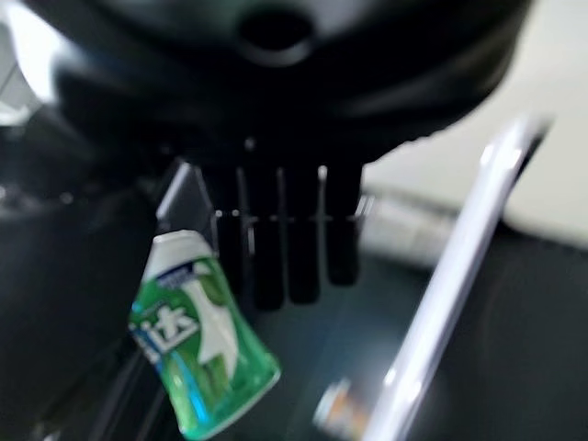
Comparing how far pixel x=217, y=275 and pixel x=84, y=130 are from the camera, the farther is pixel x=217, y=275.
The distance from the camera to pixel x=335, y=39 is 4.8 cm.
For pixel x=457, y=299 versus pixel x=217, y=411, closer to the camera is pixel x=217, y=411.
Pixel x=90, y=397 appears at a camera distance of 6.8 cm.
In this image, the depth of pixel x=152, y=181 is roughly 6.6 cm.
